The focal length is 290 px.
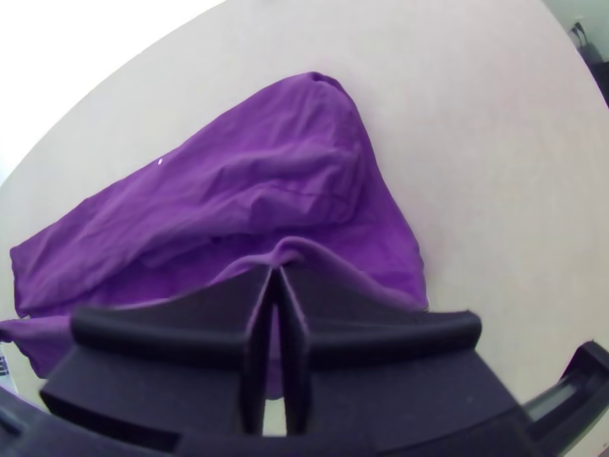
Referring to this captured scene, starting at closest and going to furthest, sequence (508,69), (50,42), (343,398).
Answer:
(343,398) < (508,69) < (50,42)

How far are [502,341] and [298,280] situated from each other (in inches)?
8.43

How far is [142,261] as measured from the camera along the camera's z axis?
8.94 inches

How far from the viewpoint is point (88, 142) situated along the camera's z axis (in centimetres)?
29.5

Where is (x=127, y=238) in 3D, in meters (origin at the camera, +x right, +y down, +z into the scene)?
(-0.158, 0.013, 0.226)

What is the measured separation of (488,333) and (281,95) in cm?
25.2

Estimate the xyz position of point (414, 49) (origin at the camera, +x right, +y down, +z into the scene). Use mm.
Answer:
(101, -152, 207)

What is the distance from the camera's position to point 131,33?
0.290 meters

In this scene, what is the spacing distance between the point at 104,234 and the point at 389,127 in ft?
0.927

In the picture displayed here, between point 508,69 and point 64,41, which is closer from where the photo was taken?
point 508,69

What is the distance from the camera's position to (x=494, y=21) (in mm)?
185

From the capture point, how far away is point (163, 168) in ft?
0.741

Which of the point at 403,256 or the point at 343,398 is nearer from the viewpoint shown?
the point at 343,398

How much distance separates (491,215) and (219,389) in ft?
0.735

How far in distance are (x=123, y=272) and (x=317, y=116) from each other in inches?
8.95

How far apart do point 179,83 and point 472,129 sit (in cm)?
28.8

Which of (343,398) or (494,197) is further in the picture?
(494,197)

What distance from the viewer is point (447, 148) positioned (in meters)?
0.202

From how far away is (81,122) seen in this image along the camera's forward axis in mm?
303

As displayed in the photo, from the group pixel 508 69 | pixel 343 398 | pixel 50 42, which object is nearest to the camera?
pixel 343 398

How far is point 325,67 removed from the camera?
225mm

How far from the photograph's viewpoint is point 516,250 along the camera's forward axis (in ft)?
0.612

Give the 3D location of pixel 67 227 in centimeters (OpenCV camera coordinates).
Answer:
(-29.9, 0.9, 28.0)
